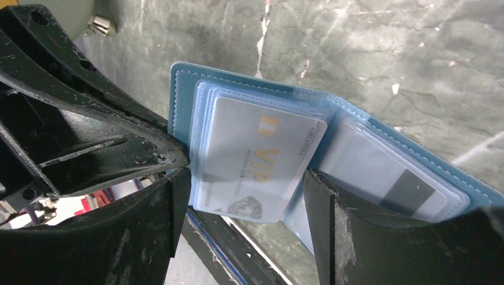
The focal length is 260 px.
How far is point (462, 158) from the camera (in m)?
0.099
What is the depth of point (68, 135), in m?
0.143
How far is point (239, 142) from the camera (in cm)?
12.7
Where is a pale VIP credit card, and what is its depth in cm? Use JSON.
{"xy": [265, 139], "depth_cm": 12.4}
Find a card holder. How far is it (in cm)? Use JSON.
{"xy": [464, 194], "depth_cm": 9.4}
